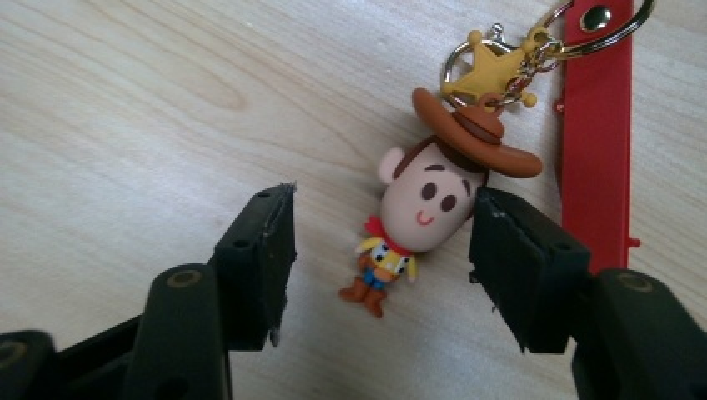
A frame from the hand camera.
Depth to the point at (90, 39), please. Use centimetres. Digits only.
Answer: 12.1
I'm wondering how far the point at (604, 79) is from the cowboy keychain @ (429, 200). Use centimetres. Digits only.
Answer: 6.8
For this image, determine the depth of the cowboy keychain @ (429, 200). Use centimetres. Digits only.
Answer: 9.4
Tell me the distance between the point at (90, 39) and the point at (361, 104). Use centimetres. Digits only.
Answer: 9.4
